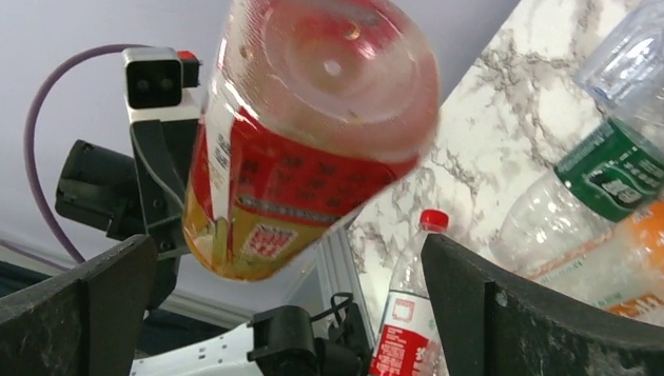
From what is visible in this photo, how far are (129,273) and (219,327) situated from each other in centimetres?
83.3

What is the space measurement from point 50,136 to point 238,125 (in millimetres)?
658

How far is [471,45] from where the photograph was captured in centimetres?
67.2

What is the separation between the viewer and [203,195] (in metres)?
0.187

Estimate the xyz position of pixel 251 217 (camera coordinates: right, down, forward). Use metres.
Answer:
(-0.032, 0.012, 0.179)

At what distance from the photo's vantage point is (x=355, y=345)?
1.991 feet

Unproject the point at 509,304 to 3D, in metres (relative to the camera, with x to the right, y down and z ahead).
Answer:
(0.034, 0.023, 0.090)

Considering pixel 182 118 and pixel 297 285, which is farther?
pixel 297 285

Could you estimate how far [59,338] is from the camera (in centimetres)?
8.8

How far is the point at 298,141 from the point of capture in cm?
14.1

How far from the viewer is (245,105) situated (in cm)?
14.0

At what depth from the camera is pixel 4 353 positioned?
0.236 feet

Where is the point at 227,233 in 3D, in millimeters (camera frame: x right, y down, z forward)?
(-45, 19, 194)

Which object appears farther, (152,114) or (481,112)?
(481,112)

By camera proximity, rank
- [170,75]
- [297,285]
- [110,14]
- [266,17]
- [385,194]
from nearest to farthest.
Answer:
[266,17], [170,75], [110,14], [385,194], [297,285]

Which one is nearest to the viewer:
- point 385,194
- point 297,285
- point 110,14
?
point 110,14

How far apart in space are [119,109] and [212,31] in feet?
0.600

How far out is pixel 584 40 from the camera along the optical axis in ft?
1.596

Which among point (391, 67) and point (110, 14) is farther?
point (110, 14)

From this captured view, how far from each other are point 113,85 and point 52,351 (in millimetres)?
635

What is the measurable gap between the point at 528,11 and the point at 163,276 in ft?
1.750

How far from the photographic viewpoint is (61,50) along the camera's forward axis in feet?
1.971

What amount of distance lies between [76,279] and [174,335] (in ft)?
2.871
